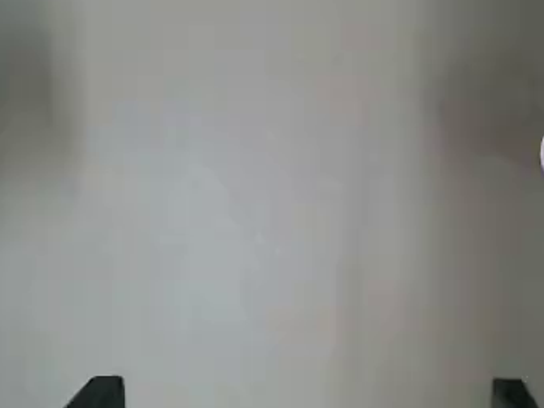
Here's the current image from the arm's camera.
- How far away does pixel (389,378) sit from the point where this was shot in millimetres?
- 651mm.
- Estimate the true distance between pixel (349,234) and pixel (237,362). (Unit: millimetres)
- 182mm.
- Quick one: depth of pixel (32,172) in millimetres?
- 648mm.
